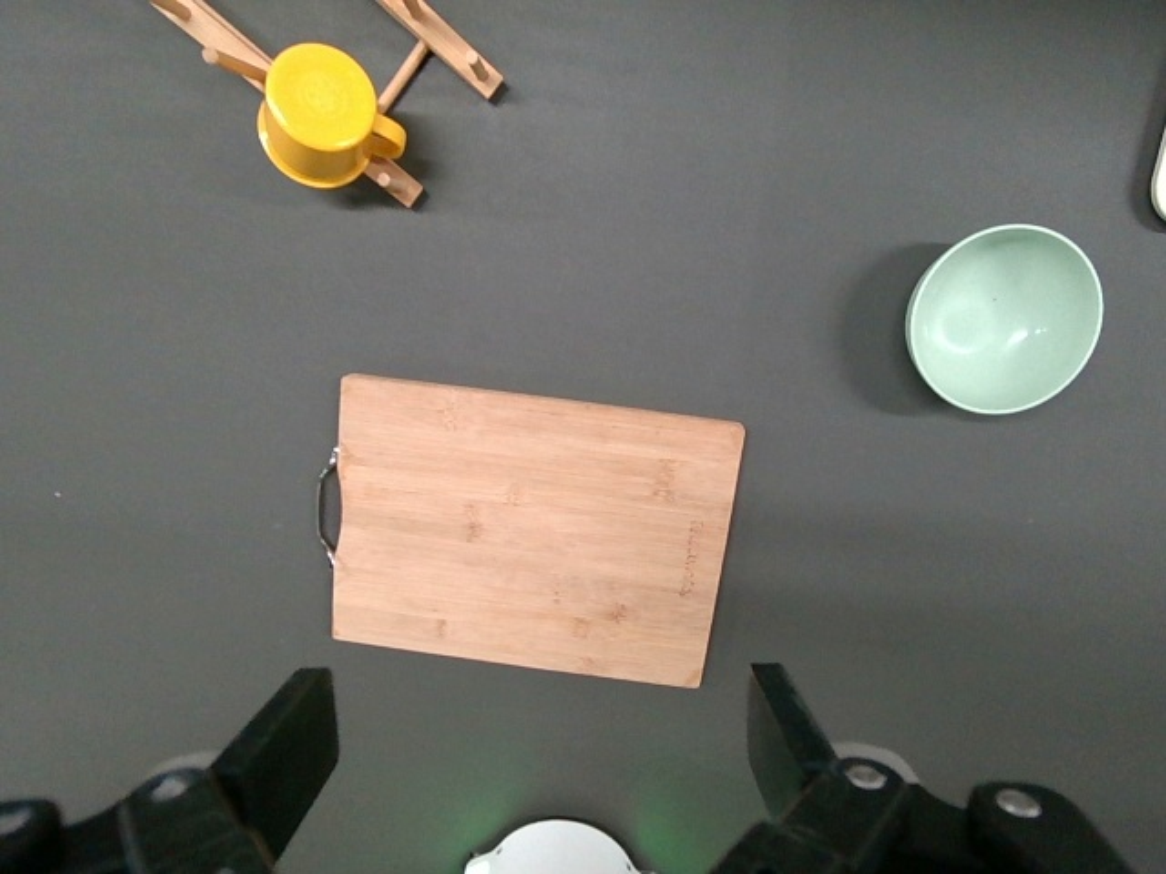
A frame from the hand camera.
where is the yellow cup relative to the camera? answer as x, y, z in inches, using x right, y down, z forward. (-6.7, -7.9, 17.5)
